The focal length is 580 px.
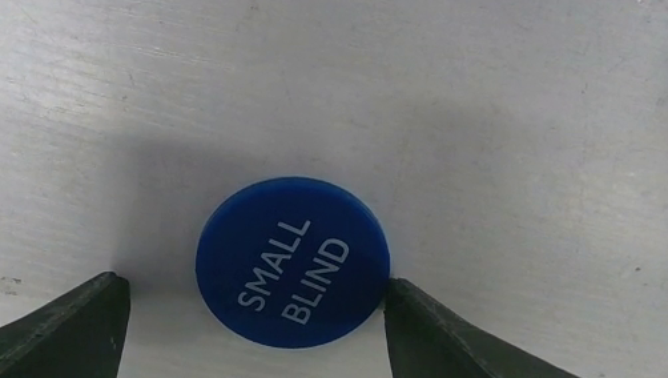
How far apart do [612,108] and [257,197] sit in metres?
0.083

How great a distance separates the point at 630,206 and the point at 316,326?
0.273ft

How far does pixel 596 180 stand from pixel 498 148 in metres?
0.026

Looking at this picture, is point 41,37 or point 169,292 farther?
point 169,292

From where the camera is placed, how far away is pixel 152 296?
0.148 meters

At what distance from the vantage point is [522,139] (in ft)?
0.453

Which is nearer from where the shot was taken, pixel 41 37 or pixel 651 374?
pixel 41 37

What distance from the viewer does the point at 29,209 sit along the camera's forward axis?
135 mm

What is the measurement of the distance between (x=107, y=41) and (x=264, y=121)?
38 mm

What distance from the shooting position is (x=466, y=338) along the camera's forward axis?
10.1 centimetres

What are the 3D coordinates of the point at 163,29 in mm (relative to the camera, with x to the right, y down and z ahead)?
(-37, -34, 121)

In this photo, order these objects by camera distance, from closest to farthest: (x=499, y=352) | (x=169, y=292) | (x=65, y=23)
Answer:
(x=499, y=352) → (x=65, y=23) → (x=169, y=292)

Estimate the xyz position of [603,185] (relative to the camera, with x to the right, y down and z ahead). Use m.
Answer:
(0.064, -0.001, 0.145)

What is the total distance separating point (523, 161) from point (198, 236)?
8.0 centimetres

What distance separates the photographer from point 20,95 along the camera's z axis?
12.4cm

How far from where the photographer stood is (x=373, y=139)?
0.444 feet

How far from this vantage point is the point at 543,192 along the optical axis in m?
0.144

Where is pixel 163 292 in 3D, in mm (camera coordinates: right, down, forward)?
(-45, 27, 148)

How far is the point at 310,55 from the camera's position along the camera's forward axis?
0.415 ft

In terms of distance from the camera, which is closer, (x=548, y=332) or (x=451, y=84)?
(x=451, y=84)

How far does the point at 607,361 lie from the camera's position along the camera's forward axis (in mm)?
168

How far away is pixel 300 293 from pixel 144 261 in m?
0.041

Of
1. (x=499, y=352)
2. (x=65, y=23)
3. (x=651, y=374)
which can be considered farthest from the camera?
(x=651, y=374)
